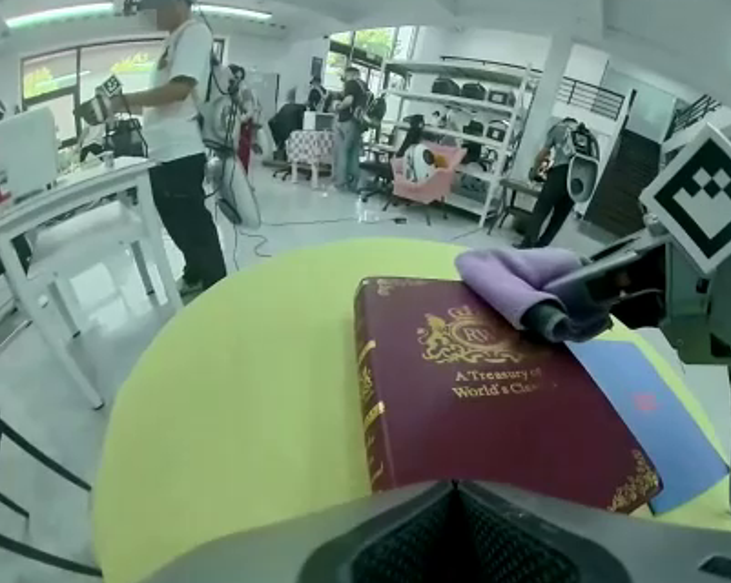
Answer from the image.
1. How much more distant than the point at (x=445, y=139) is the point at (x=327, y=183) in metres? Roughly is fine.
0.9
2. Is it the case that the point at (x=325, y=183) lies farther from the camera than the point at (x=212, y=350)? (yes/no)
yes
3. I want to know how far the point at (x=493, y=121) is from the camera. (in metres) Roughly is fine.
3.1
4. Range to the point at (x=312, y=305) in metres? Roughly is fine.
0.3
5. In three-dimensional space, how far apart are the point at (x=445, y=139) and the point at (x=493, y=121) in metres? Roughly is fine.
0.7
